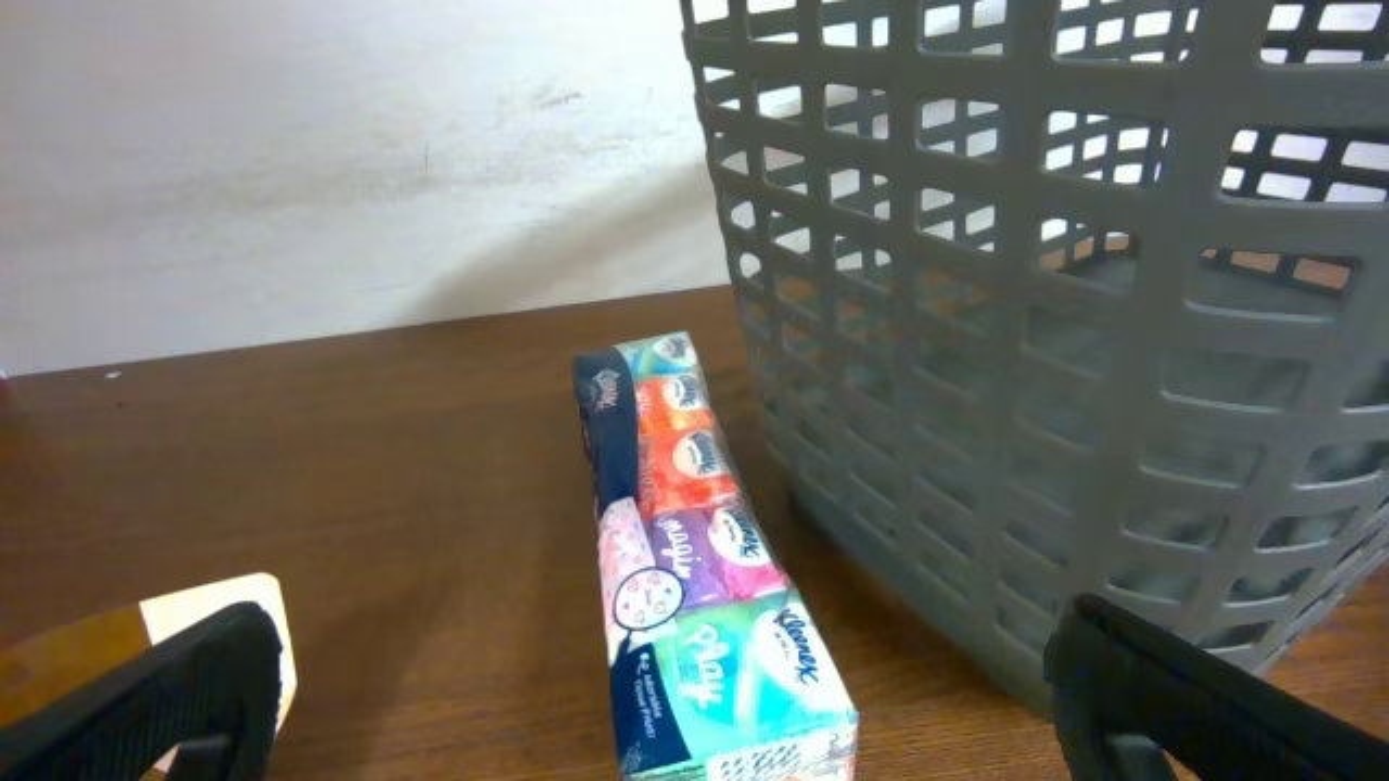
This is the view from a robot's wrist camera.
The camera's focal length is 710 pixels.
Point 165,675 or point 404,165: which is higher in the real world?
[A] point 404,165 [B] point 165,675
B
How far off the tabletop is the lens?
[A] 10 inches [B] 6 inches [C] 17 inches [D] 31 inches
A
